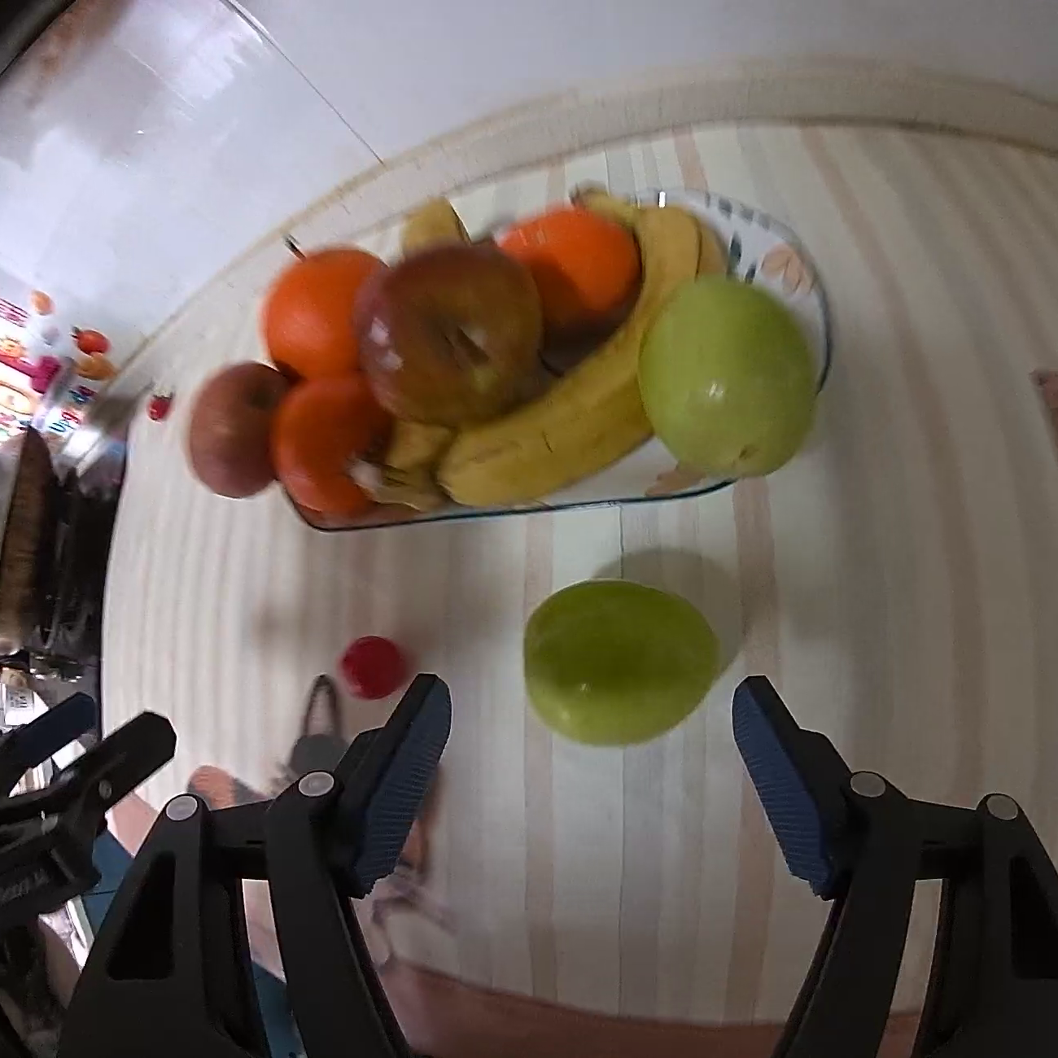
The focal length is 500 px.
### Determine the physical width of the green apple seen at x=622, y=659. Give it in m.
Best guess: 0.059 m.

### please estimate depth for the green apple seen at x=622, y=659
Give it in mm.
About 138 mm from the camera.

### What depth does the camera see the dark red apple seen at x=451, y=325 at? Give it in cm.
About 13.5 cm.

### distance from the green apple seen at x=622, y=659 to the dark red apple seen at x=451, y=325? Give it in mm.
About 110 mm apart.

